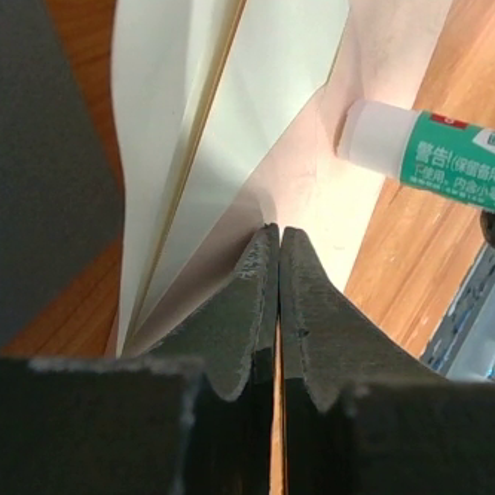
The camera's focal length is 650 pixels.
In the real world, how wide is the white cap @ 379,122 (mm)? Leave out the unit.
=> 17
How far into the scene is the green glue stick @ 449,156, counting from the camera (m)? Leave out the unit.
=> 0.149
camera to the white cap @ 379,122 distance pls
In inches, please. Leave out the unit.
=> 6.2
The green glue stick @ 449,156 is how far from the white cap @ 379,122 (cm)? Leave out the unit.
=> 1.9
